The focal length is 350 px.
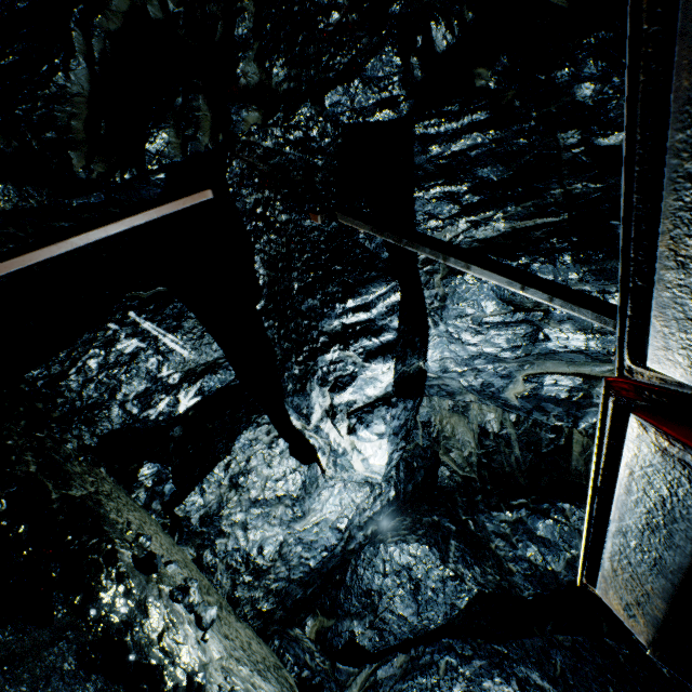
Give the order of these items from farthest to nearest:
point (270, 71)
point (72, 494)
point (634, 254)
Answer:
point (72, 494) > point (270, 71) > point (634, 254)

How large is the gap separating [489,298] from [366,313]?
1898 millimetres

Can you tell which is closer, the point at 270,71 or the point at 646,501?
the point at 646,501

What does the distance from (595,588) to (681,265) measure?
216cm

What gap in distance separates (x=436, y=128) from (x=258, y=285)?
2957 mm

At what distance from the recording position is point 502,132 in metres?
4.02

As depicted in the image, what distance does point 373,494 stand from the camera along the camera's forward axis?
26.3 feet

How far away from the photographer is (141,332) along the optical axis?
6809mm

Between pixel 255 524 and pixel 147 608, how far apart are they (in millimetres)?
3551

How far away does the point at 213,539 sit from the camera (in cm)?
670

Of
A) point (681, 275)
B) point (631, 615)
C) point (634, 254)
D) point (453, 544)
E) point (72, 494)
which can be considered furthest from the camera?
point (453, 544)

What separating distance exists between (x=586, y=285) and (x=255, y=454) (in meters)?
6.47

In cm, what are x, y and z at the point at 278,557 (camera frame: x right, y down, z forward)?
(-137, 430, 704)

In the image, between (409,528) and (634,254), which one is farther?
(409,528)

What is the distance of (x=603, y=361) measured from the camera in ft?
17.0

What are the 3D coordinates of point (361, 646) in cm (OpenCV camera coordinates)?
(32, 620, 714)

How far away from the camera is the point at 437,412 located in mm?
8289

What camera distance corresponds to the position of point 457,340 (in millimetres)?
5848

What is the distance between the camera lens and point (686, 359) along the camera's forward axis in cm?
111

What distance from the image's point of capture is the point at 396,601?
7289 mm

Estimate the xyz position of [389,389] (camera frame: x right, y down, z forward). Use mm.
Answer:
(684, 684, 5406)

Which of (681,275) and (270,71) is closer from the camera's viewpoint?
(681,275)

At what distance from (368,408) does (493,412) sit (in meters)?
3.69
